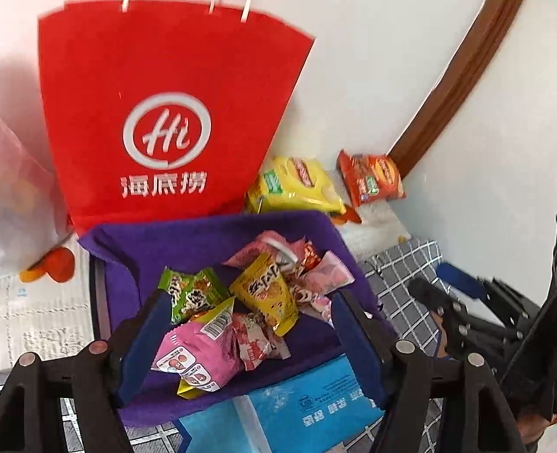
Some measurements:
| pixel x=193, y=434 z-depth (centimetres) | 19.6 |
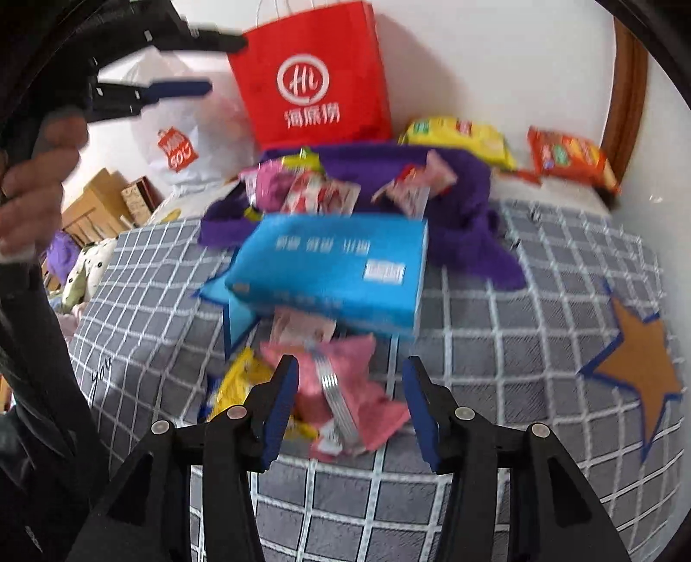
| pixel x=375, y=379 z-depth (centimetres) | 19.3 |
